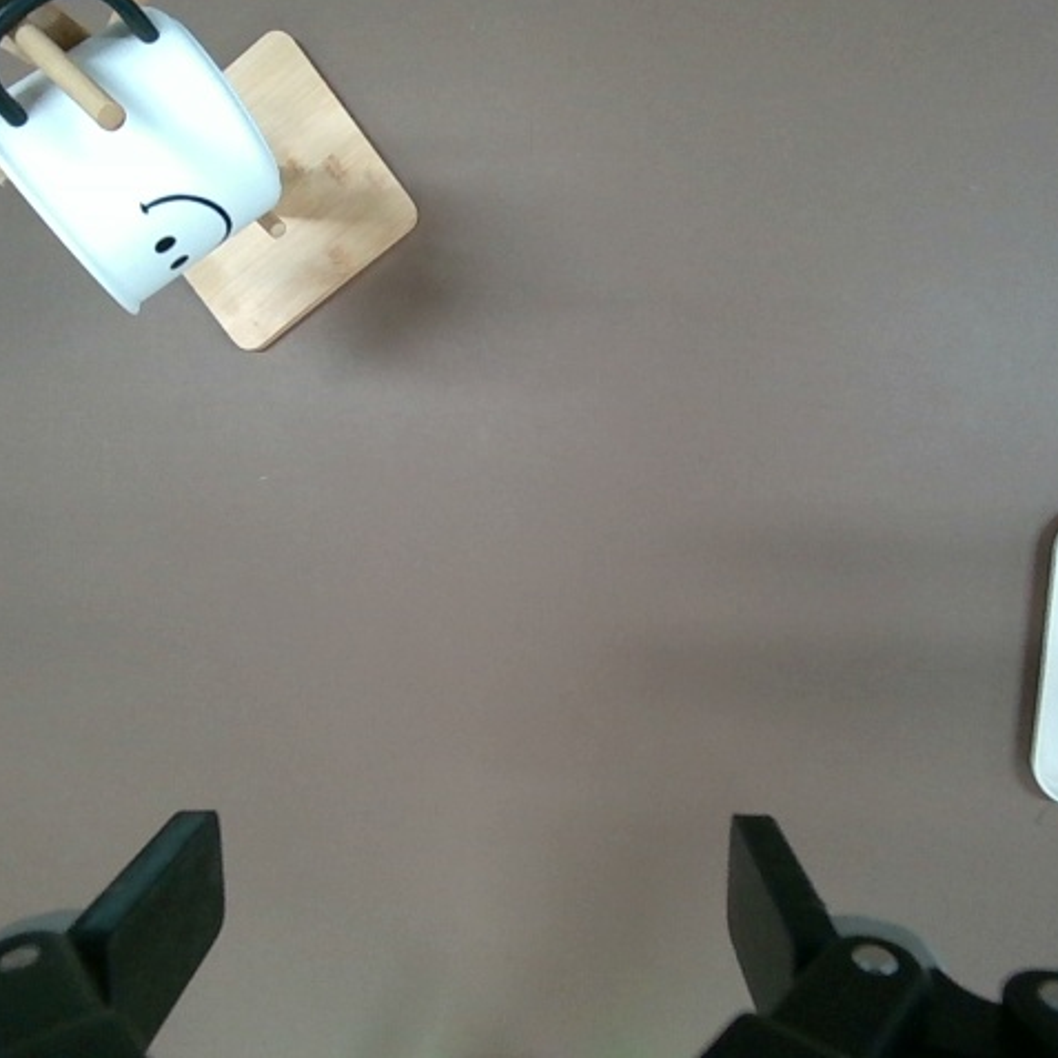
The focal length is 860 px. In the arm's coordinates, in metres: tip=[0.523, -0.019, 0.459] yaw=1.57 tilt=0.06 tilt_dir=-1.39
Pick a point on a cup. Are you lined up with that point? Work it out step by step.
Cup: pixel (125, 163)
Going straight down, the gripper lands at: (555, 557)
Gap right in the picture: about -0.147 m
Gap up in the picture: about 0.188 m
Picture right, in the arm's axes = (cos(yaw), sin(yaw)) = (cos(1.57), sin(1.57)) = (0.001, 1.000)
Picture up, in the arm's axes = (-sin(yaw), cos(yaw)) = (-1.000, 0.001)
Move = gap right * picture right + gap up * picture up = -0.147 * (0.001, 1.000) + 0.188 * (-1.000, 0.001) = (-0.188, -0.147) m
Goal = tip + move = (0.523, -0.019) + (-0.188, -0.147) = (0.335, -0.166) m
Length of the move = sqrt((-0.188)^2 + (-0.147)^2) = 0.239 m
Lined up (within 0.02 m)? 0.239 >= 0.02, so no
